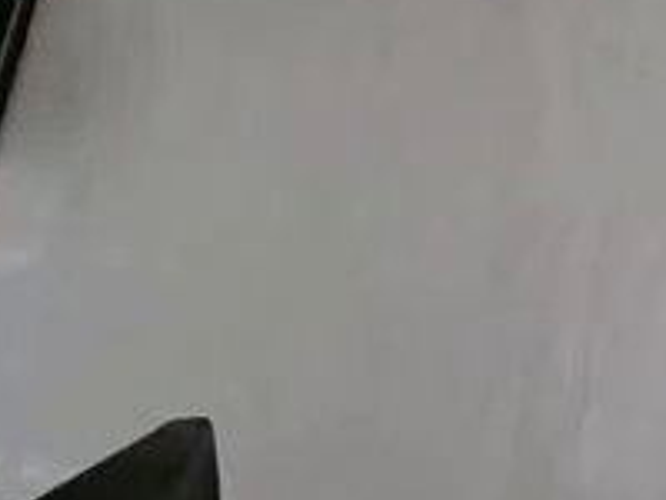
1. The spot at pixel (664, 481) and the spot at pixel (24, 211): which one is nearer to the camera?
the spot at pixel (664, 481)
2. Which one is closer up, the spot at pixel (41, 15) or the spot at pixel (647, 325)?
the spot at pixel (647, 325)
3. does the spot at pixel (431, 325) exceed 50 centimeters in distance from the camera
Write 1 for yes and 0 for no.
0
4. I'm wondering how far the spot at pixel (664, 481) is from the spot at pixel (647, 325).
4.3 centimeters
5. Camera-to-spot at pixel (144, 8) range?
36.7 centimeters
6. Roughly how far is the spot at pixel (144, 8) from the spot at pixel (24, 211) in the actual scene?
7.8 centimeters
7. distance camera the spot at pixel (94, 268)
34.5 centimeters
